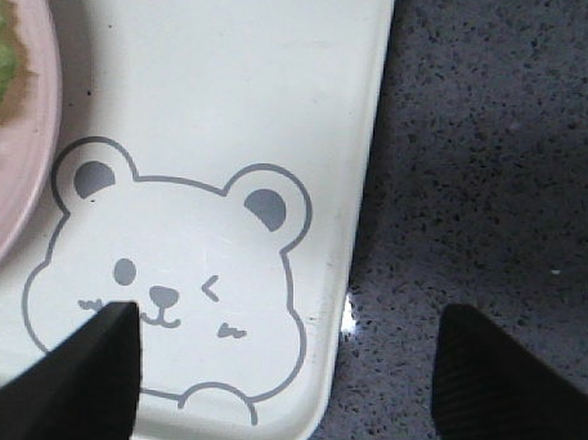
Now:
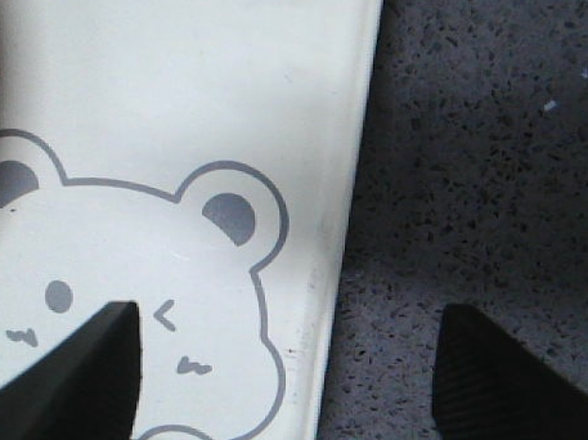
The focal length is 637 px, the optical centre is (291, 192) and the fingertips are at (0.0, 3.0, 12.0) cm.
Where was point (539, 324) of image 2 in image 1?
[511, 299]
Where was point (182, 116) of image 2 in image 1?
[231, 128]
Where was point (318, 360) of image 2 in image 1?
[333, 327]
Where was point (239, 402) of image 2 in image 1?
[268, 362]
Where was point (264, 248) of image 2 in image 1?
[292, 234]
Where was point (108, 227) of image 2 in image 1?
[168, 215]
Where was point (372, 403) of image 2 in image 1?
[376, 365]
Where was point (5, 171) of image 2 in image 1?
[89, 169]
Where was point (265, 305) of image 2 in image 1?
[291, 280]
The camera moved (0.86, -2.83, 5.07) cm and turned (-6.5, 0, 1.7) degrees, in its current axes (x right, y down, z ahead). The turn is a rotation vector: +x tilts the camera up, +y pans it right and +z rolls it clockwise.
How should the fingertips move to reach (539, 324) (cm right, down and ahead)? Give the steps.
Same point in image 1: (511, 299)
Lens distortion: small
With the camera's turn undone = (511, 299) rotated by (6.5, 0, -1.7) degrees = (510, 219)
Shift in y = 219 − 324 = -105 px
Pixels from centre = 219 − 192 = 27 px
Depth = (focal length × move down − pixels from centre × move ahead) ÷ shift = (637 × (-2.83) − 27 × 5.07) ÷ (-105) = (-1802.71 − 136.89) ÷ (-105) = -1939.6 ÷ (-105) = 18.5 cm
Right of the camera = (x − centre x) × depth ÷ focal length = (539 − 291) × 18.5 ÷ 637 = 7.2 cm
Down from the camera = (y − centre y) × depth ÷ focal length = (324 − 192) × 18.5 ÷ 637 = 3.8 cm
From the fingertips = (right, down, depth) − fingertips = (7.2, 3.8, 18.5) − (0.0, 3.0, 12.0) = (7.2, 0.8, 6.5) cm
Between the fingers? no
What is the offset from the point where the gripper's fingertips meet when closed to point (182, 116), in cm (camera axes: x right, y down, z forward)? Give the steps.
Same point in image 1: (231, 128)
Lens distortion: small
With the camera's turn undone = (231, 128) rotated by (6.5, 0, -1.7) degrees = (227, 56)
Shift in y = 56 − 116 = -60 px
Pixels from centre = 56 − 192 = -136 px
Depth = (focal length × move down − pixels from centre × move ahead) ÷ shift = (637 × (-2.83) − (-136) × 5.07) ÷ (-60) = (-1802.71 − (-689.52)) ÷ (-60) = -1113.19 ÷ (-60) = 18.6 cm
Right of the camera = (x − centre x) × depth ÷ focal length = (182 − 291) × 18.6 ÷ 637 = -3.2 cm
Down from the camera = (y − centre y) × depth ÷ focal length = (116 − 192) × 18.6 ÷ 637 = -2.2 cm
From the fingertips = (right, down, depth) − fingertips = (-3.2, -2.2, 18.6) − (0.0, 3.0, 12.0) = (-3.2, -5.2, 6.6) cm
Between the fingers? no
